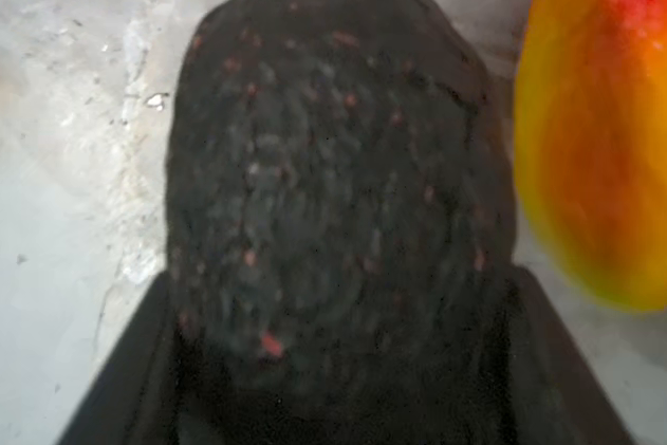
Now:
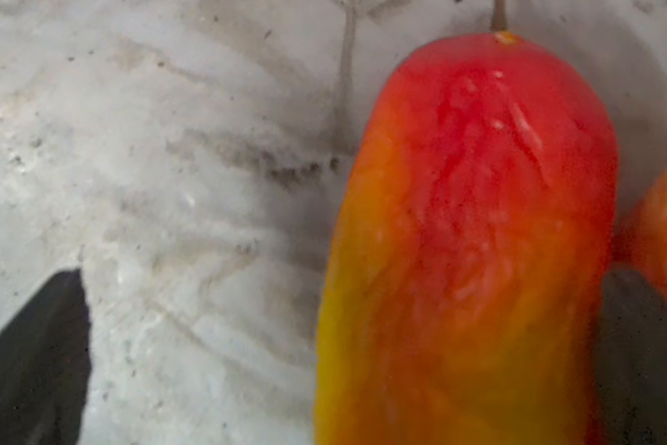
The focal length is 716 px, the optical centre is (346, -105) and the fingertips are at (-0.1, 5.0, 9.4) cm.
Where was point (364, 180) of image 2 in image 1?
out of view
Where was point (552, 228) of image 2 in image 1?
out of view
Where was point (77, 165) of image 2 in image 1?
out of view
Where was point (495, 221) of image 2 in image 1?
out of view
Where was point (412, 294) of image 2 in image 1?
[615, 26]
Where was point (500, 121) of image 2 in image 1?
out of view
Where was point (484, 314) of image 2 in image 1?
out of view
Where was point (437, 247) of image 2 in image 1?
out of view
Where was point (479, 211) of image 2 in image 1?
out of view
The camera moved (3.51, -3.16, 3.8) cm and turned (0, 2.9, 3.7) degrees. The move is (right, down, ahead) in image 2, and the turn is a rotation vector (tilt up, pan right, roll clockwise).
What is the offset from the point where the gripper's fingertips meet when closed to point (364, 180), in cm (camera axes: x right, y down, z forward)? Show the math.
Match in image 1: out of view, so can't triangulate
Depth by eye ≈ 11.1 cm
Right of the camera ≈ 0.3 cm
Down from the camera ≈ 4.1 cm
Offset = (right, down, depth) − fingertips = (0.3, 4.1, 11.1) − (-0.1, 5.0, 9.4) = (0.4, -0.9, 1.7) cm
Is that point where the fingertips would close? no
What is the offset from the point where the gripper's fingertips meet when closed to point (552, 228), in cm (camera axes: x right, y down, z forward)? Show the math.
Match in image 1: out of view, so can't triangulate
Depth by eye ≈ 9.6 cm
Right of the camera ≈ 2.8 cm
Down from the camera ≈ 4.2 cm
Offset = (right, down, depth) − fingertips = (2.8, 4.2, 9.6) − (-0.1, 5.0, 9.4) = (2.9, -0.8, 0.2) cm
Is that point where the fingertips would close? maybe
